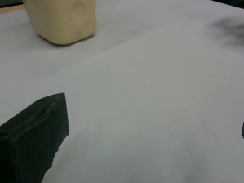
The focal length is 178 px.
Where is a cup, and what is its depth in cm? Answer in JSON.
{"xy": [61, 16], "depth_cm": 23.7}
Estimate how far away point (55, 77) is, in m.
0.218
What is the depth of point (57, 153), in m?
0.147
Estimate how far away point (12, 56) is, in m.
0.242
